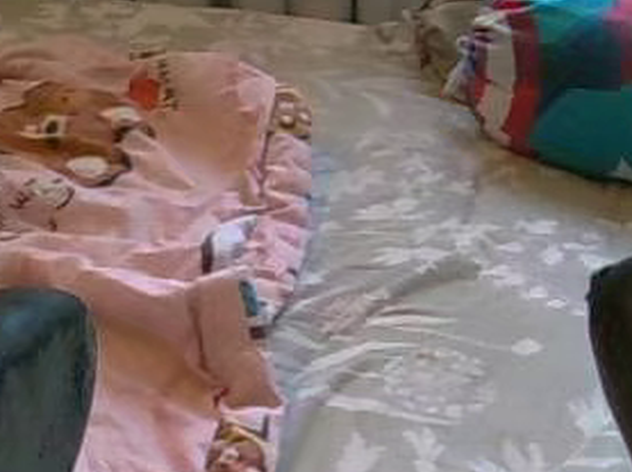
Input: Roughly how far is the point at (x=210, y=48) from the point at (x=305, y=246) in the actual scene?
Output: approximately 50.0 cm
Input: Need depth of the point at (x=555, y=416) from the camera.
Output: approximately 65.8 cm
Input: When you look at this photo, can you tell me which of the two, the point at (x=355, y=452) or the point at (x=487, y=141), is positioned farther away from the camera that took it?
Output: the point at (x=487, y=141)
